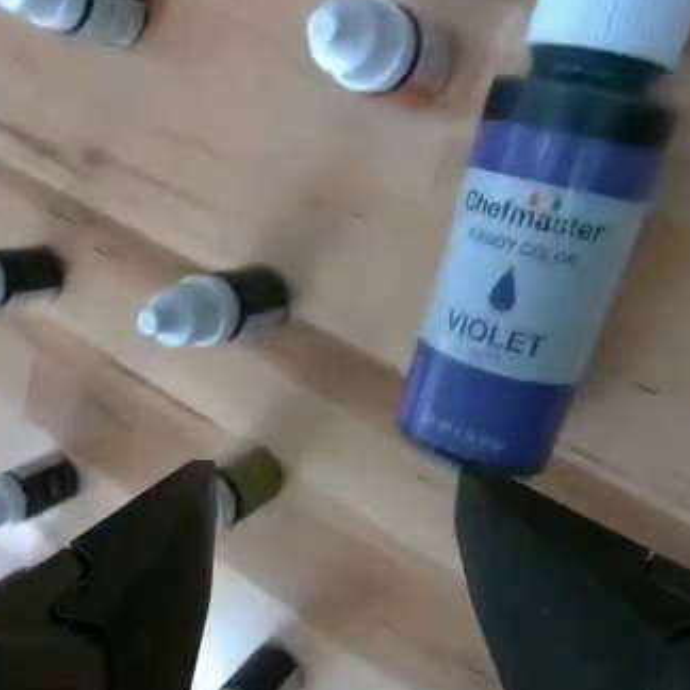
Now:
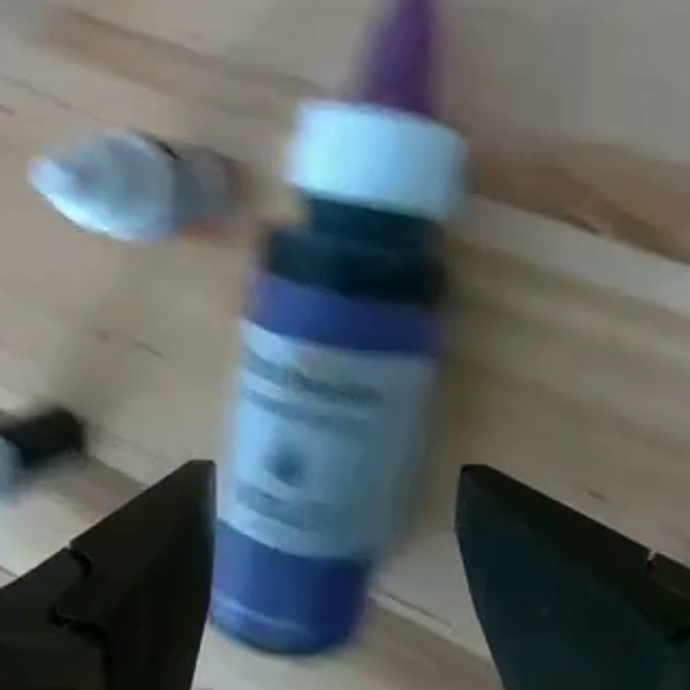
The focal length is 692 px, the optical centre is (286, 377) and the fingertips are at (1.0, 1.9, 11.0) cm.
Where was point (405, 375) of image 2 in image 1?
[625, 213]
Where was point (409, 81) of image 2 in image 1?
out of view
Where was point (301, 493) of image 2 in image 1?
[513, 321]
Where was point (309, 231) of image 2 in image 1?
[546, 79]
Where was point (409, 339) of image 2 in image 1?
[632, 179]
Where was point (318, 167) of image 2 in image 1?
[563, 15]
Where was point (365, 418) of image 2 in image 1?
[583, 254]
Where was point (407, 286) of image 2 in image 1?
[635, 130]
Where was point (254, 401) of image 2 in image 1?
[475, 237]
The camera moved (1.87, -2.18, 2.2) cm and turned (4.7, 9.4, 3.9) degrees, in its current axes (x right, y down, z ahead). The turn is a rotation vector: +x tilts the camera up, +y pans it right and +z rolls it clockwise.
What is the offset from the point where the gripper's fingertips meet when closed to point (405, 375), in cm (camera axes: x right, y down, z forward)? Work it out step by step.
Match in image 1: (625, 213)
Lens distortion: small
Without the rotation = (625, 213) rotated by (-4.7, -9.4, -3.9) degrees = (481, 263)
Parallax in y = 263 - 375 = -112 px
Pixels from centre = 263 - 377 = -114 px
Depth = (focal length × move down - pixels from centre × move ahead) / parallax = (692 × (-2.18) - (-114) × 2.2) / (-112) = (-1508.56 - (-250.8)) / (-112) = -1257.76 / (-112) = 11.2 cm
Right of the camera = (x - centre x) × depth / focal length = (405 - 286) × 11.2 / 692 = 1.9 cm
Down from the camera = (y - centre y) × depth / focal length = (375 - 377) × 11.2 / 692 = 0.0 cm
Offset = (right, down, depth) - fingertips = (1.9, 0.0, 11.2) - (1.0, 1.9, 11.0) = (0.9, -1.9, 0.2) cm
If I closed now, would that point be between the fingertips? maybe
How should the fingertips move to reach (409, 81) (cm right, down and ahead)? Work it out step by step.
Match in image 1: out of view, so can't triangulate
Estimated depth ≈ 12.3 cm
Right of the camera = (x - centre x) × depth / focal length = (409 - 286) × 12.3 / 692 = 2.2 cm
Down from the camera = (y - centre y) × depth / focal length = (81 - 377) × 12.3 / 692 = -5.3 cm
Offset = (right, down, depth) - fingertips = (2.2, -5.3, 12.3) - (1.0, 1.9, 11.0) = (1.2, -7.2, 1.3) cm
If I closed now, would that point be between the fingertips? no
